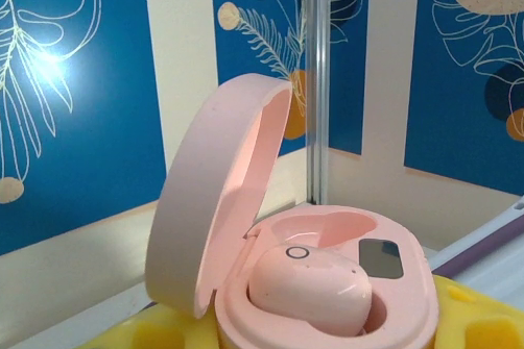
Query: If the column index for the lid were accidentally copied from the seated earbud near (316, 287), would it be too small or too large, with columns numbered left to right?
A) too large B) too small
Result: A)
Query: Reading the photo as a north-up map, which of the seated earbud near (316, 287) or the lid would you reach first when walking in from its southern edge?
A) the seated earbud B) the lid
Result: A)
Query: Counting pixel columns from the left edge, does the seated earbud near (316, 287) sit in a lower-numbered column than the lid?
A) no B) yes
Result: A)
